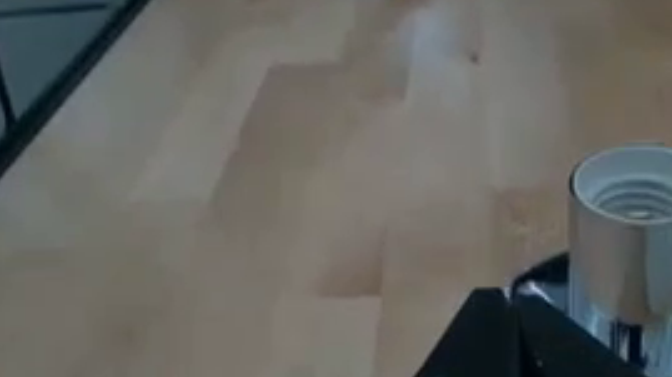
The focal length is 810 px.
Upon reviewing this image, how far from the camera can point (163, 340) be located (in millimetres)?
315

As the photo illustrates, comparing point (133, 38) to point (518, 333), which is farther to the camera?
point (133, 38)

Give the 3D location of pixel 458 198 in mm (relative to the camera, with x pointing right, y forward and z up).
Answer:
(56, 362, -4)

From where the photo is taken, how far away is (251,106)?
18.29 inches

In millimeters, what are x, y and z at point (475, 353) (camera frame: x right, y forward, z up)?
(15, 84, -17)

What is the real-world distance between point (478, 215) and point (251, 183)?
0.375ft

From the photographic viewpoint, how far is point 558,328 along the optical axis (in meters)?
0.091

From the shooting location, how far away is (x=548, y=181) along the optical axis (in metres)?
0.363

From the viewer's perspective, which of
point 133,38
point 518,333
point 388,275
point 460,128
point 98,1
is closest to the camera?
point 518,333

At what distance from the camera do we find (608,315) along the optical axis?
228 millimetres

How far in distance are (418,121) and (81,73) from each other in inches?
9.15

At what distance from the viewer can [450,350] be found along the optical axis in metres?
0.085

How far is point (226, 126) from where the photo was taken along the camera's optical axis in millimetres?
452

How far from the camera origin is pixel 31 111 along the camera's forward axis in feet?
1.639

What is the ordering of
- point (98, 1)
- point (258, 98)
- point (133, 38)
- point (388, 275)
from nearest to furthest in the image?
point (388, 275) → point (258, 98) → point (133, 38) → point (98, 1)

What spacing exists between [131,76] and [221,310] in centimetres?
24.6

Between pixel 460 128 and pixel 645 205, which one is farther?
pixel 460 128

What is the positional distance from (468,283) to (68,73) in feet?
1.098

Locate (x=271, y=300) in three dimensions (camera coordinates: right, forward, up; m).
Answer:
(-0.024, 0.324, -0.044)

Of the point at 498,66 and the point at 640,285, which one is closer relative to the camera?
the point at 640,285

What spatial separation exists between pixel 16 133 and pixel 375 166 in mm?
214

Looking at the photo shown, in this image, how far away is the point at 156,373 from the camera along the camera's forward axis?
0.302 meters

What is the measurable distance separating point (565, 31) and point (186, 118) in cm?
23.2
